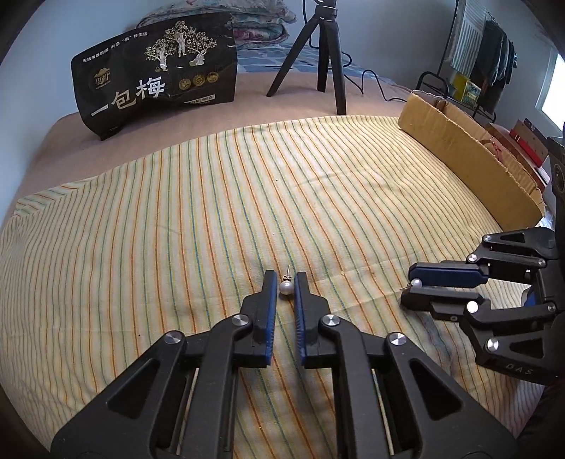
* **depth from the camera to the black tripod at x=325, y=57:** 282 millimetres
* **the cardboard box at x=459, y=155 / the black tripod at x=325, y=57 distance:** 259 millimetres
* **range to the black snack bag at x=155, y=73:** 190 millimetres
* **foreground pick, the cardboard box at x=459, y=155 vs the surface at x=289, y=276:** The surface at x=289, y=276
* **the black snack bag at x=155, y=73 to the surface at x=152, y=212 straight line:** 197 millimetres
